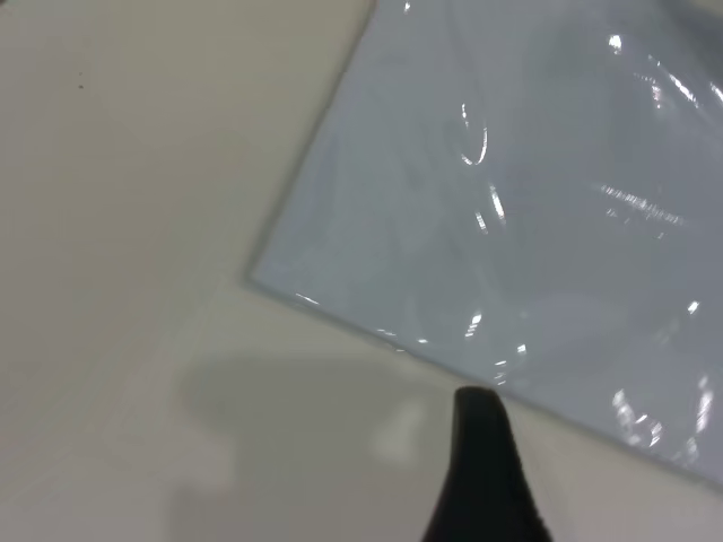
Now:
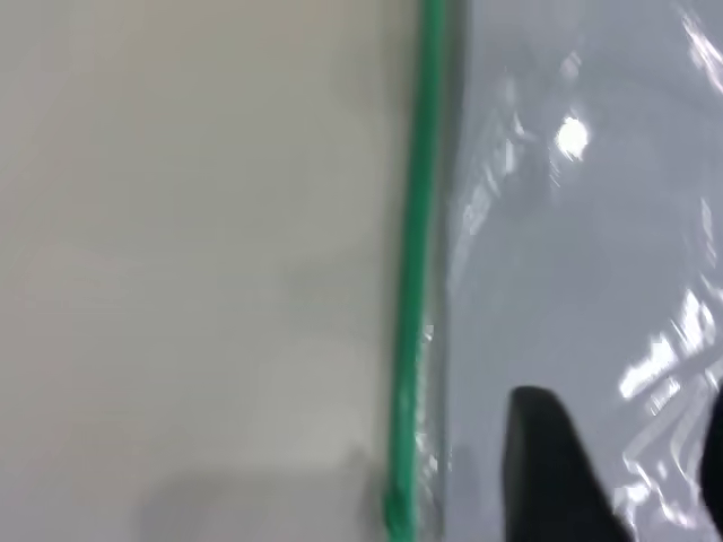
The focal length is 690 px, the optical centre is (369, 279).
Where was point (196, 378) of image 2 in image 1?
[292, 303]
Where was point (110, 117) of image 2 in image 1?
[306, 89]
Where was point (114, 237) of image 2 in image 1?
[276, 180]
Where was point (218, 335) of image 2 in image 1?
[319, 280]
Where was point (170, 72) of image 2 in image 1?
[362, 71]
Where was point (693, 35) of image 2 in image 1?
out of view
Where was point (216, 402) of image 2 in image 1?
[299, 326]
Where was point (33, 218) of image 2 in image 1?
[226, 143]
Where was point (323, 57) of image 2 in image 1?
[482, 100]
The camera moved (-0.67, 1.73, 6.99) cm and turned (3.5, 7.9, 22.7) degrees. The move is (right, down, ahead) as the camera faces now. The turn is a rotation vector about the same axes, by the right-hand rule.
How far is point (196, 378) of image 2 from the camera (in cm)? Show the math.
In image 1: (292, 303)
Lens distortion: small
Without the rotation = (292, 303) rotated by (-3.5, -7.9, -22.7) degrees = (220, 393)
Shift in x = 220 - 196 = 24 px
Pixels from centre = 220 - 369 = -149 px
Depth = (focal length * move right - pixels from centre * move ahead) / shift = (690 * (-0.67) - (-149) * 6.99) / 24 = (-462.3 - (-1041.51)) / 24 = 579.21 / 24 = 24.1 cm
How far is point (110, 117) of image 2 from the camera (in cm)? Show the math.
In image 1: (306, 89)
Lens distortion: small
Without the rotation = (306, 89) rotated by (-3.5, -7.9, -22.7) degrees = (150, 186)
Shift in y = 186 - 117 = 69 px
Pixels from centre = 186 - 279 = -93 px
Depth = (focal length * move down - pixels from centre * move ahead) / shift = (690 * 1.73 - (-93) * 6.99) / 69 = (1193.7 - (-650.07)) / 69 = 1843.77 / 69 = 26.7 cm
